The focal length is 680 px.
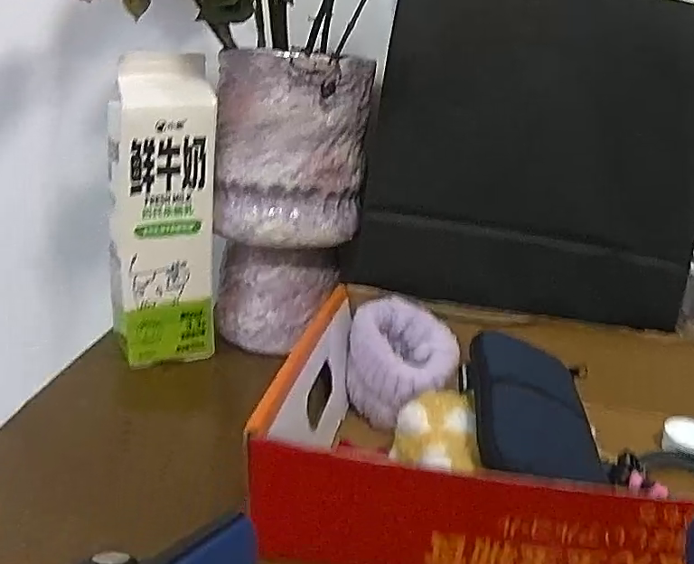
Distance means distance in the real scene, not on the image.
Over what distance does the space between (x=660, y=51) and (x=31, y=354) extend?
716mm

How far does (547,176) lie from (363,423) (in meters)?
0.223

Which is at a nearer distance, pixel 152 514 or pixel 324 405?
pixel 152 514

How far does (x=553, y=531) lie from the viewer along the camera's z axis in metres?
0.281

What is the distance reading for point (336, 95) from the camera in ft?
1.618

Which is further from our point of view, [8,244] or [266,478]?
[8,244]

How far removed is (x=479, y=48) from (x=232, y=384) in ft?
1.006

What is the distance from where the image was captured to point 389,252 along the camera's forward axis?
515 millimetres

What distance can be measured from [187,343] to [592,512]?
352 mm

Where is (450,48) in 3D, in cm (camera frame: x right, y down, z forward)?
(7.0, -17.2, 47.1)

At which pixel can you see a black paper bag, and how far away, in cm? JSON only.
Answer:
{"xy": [539, 147], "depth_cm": 47.7}

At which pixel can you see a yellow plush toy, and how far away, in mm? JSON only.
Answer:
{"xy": [436, 437], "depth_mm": 343}

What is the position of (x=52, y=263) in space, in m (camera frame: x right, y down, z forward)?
(-0.327, -0.027, 0.698)

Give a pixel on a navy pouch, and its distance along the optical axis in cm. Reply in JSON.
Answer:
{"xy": [530, 409], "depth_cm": 33.1}

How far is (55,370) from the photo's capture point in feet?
2.420

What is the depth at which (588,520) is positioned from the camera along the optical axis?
276mm

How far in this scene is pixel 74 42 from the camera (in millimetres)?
626

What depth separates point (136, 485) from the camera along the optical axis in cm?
36.9

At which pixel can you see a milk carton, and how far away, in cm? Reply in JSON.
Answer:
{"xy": [164, 211], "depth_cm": 49.0}

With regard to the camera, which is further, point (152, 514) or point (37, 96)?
point (37, 96)

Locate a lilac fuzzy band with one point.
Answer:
(399, 351)

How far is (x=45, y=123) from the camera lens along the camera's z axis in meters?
0.655
